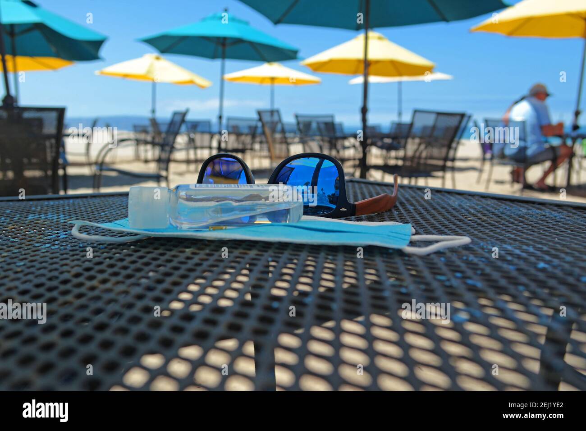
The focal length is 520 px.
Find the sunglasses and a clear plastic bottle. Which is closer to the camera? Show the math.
Sunglasses: at (303, 181), depth ≈ 33.8 cm
Clear plastic bottle: at (210, 206), depth ≈ 29.9 cm
Compare the depths: 29.9 < 33.8
Closer to the camera: clear plastic bottle
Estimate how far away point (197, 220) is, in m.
0.30
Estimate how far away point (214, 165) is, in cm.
36.2
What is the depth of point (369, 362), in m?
0.18
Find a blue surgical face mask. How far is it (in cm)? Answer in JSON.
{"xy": [293, 233], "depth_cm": 27.7}
